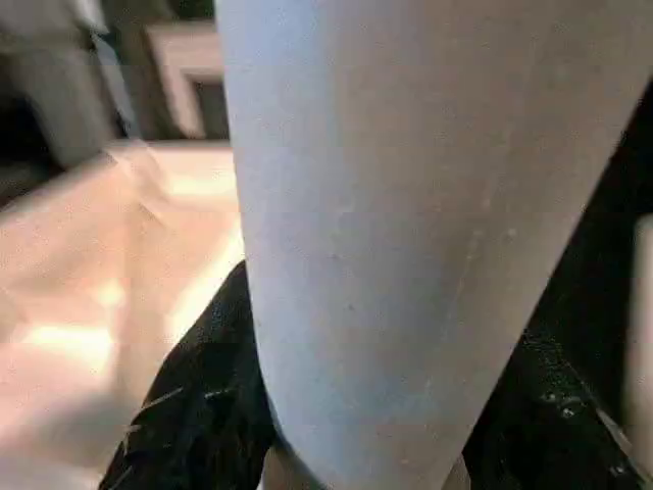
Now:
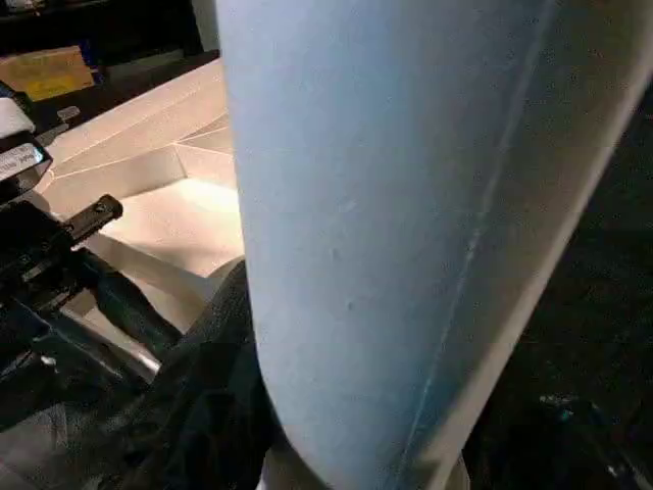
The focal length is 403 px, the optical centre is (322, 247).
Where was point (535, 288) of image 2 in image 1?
on the gripper
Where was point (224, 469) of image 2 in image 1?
on the gripper
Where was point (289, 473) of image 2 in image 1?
on the gripper
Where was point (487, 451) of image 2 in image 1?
on the gripper
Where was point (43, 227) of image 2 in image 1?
out of view
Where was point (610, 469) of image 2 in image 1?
on the gripper
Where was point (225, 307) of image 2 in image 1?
on the gripper
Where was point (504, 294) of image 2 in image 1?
on the gripper
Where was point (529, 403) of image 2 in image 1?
on the gripper
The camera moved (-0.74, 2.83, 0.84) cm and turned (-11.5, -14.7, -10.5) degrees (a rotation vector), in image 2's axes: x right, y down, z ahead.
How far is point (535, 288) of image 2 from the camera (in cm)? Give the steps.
In image 1: it moves with the camera, so can't triangulate
Depth ≈ 5.5 cm
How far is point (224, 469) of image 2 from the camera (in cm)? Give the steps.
In image 1: it moves with the camera, so can't triangulate
Depth ≈ 6.5 cm
